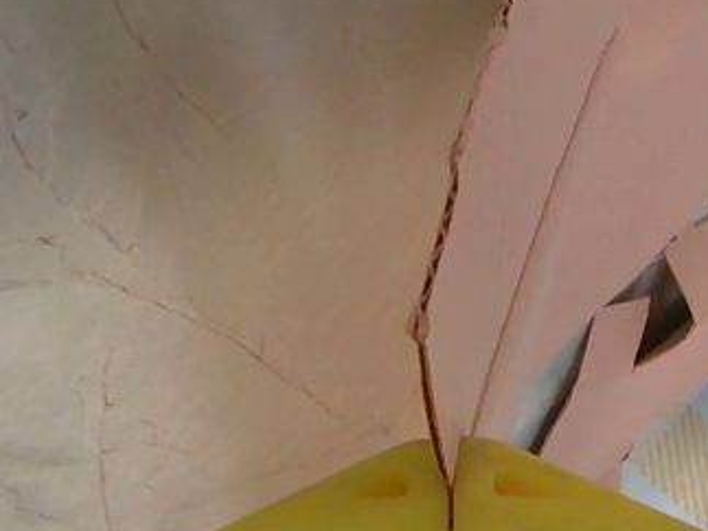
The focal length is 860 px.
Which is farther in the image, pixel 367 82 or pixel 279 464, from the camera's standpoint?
pixel 279 464

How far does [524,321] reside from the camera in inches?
12.67

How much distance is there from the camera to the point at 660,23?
0.823ft

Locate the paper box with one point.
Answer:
(566,141)

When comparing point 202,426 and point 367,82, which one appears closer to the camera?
point 367,82

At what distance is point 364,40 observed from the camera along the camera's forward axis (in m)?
0.163

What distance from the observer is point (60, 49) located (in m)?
0.122

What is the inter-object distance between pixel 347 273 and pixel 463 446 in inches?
4.94

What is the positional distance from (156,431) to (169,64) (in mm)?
93

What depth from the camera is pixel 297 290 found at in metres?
0.203

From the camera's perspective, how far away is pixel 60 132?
13.1 centimetres

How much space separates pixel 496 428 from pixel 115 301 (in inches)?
9.68

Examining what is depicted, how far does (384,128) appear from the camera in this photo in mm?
186

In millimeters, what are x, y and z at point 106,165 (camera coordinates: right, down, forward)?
(-39, -16, 141)

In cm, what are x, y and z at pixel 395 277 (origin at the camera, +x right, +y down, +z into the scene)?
(1.1, 0.3, 23.2)

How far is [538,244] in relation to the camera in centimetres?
28.8

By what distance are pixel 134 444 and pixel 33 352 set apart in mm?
46

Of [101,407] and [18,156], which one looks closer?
[18,156]
